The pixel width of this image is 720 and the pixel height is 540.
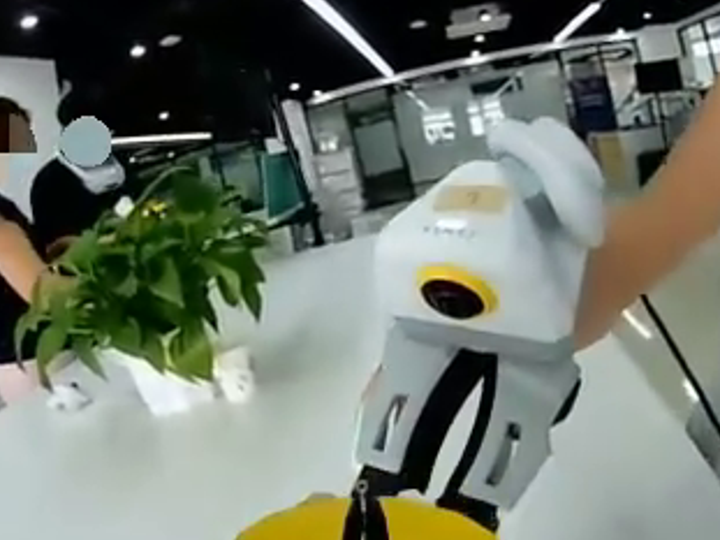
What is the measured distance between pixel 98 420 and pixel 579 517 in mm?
723

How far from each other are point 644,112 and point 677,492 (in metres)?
5.74

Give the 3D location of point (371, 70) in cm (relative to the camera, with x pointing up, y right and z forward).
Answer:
(221.2, 12.8, 510.9)

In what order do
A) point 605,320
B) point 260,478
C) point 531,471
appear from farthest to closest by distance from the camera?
point 260,478 → point 605,320 → point 531,471

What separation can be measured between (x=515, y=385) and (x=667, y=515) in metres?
0.23

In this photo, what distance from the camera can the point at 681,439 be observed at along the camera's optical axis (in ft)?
1.12

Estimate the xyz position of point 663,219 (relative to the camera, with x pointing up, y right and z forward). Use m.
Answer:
(0.030, 0.176, 0.244)

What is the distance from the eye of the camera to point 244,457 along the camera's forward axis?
0.52 metres

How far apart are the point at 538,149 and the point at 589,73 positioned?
6061 millimetres

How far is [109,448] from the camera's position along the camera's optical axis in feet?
1.98

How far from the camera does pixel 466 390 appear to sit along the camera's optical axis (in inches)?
8.29

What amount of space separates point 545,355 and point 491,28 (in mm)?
5729

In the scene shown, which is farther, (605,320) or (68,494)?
(68,494)

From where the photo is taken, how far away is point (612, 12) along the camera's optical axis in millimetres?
4715

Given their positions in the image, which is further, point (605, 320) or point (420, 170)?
point (420, 170)

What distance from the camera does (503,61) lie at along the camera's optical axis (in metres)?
5.13

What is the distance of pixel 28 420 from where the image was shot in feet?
2.49

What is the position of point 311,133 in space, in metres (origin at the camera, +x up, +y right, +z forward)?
(1.544, -0.548, 5.351)

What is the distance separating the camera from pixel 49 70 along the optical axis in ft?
9.79

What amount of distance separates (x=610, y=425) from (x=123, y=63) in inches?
178.13

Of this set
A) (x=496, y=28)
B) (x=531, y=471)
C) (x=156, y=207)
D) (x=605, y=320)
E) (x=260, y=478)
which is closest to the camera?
(x=531, y=471)

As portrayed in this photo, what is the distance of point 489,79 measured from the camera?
5.17 metres

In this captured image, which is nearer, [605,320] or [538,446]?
[538,446]
